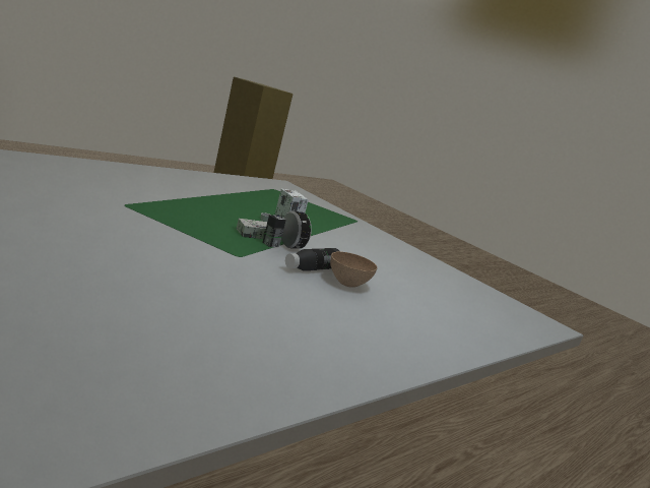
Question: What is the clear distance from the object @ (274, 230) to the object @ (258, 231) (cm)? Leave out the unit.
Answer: 1.5

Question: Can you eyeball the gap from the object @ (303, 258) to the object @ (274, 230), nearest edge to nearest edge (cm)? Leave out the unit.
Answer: 9.7

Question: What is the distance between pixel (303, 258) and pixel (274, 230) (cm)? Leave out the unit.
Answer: 13.6

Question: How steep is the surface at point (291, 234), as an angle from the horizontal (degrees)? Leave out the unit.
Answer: 90

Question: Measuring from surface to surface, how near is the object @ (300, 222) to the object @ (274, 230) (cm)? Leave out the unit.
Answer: 1.7

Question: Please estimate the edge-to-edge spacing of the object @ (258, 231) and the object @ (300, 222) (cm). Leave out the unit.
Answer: 1.4

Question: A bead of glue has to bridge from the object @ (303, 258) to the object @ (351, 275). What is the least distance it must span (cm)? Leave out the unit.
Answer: 0.8

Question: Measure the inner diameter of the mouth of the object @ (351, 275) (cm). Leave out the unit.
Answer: 9.5

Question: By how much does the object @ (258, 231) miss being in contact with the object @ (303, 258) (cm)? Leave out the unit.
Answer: 13.7

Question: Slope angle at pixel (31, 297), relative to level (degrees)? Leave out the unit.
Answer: 0

